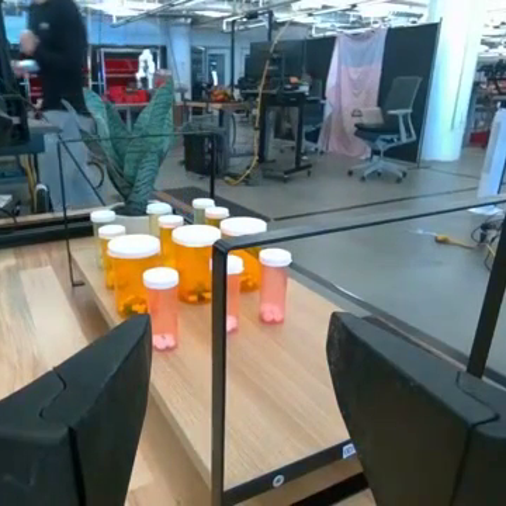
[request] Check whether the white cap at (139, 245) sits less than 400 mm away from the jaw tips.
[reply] Yes.
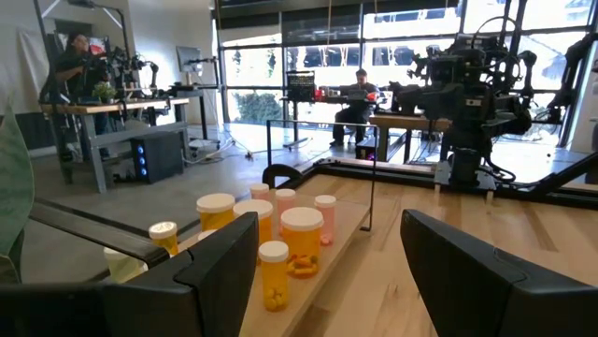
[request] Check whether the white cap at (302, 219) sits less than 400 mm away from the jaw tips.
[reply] Yes.
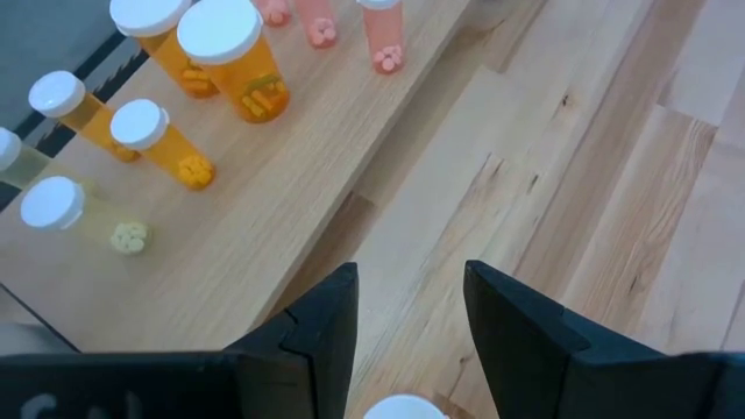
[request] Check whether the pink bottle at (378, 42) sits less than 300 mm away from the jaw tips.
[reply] Yes.
